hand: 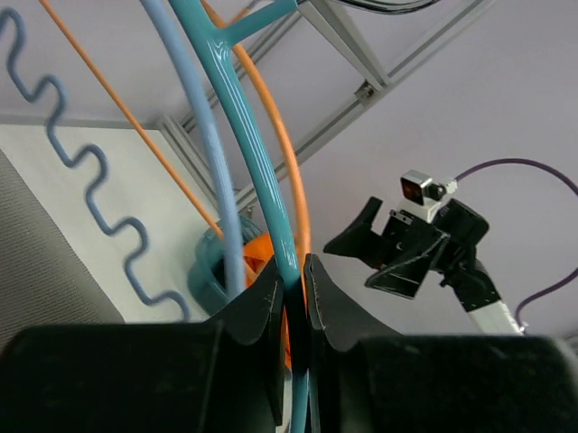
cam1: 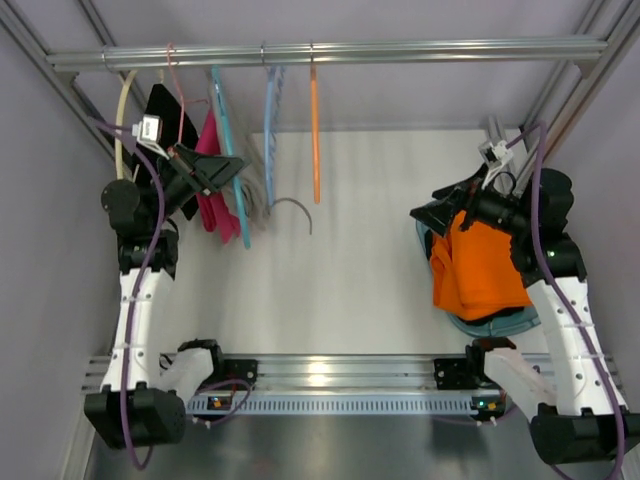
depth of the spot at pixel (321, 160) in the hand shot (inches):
36.7
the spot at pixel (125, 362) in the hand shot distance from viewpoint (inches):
1.3
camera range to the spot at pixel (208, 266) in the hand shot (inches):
24.4
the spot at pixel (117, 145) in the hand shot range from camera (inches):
29.5
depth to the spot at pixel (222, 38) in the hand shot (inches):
3.8
